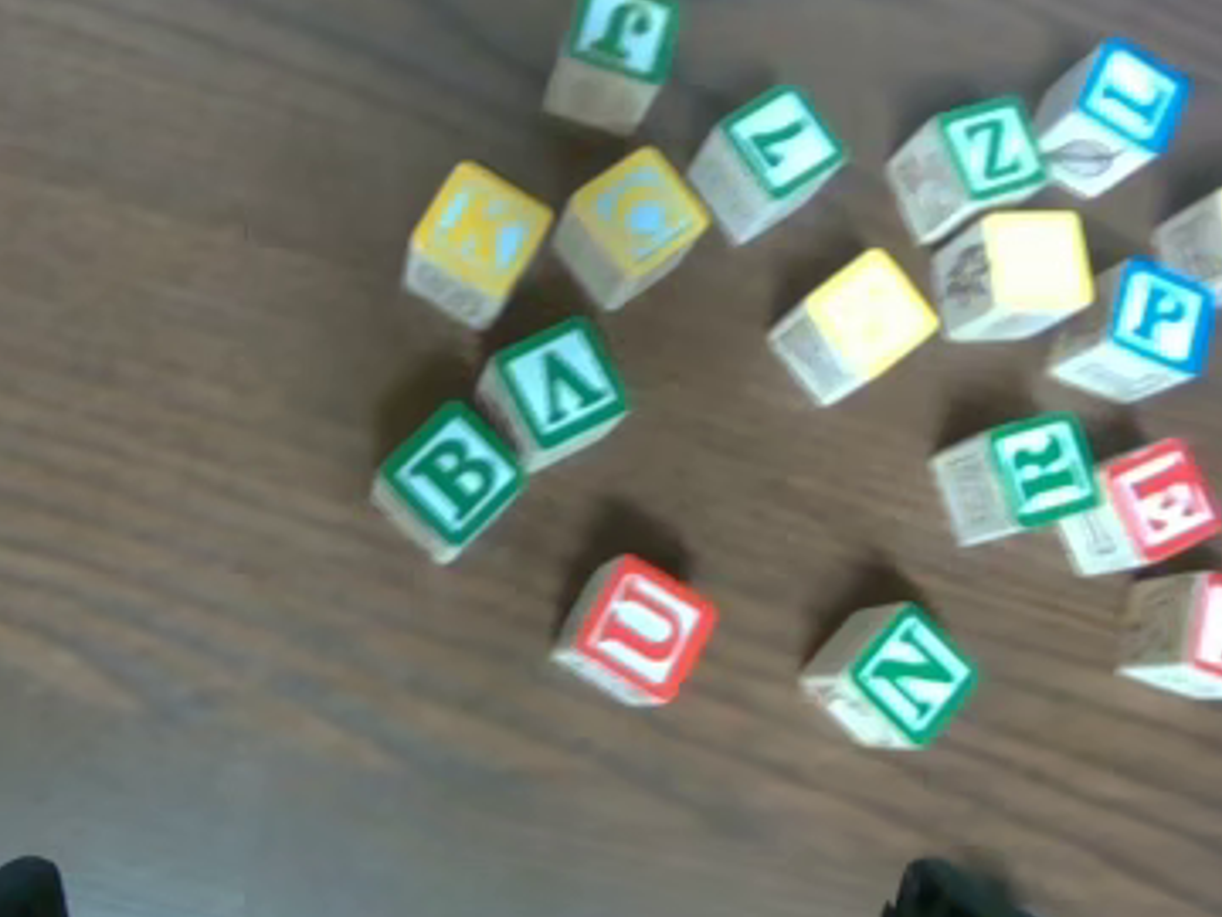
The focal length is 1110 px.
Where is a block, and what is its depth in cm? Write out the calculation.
Pixel: (863, 317)
Edge pixels: (795, 373), (910, 283)
Size in pixels = sqrt((910 - 795)^2 + (373 - 283)^2) = 146 px
Physical size: about 4.1 cm
Distance = focal length * physical size / size in pixels = 1110 * 4.1 / 146 = 31.2 cm
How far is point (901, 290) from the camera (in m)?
0.318
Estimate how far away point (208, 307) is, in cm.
32.4
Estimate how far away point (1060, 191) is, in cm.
36.5
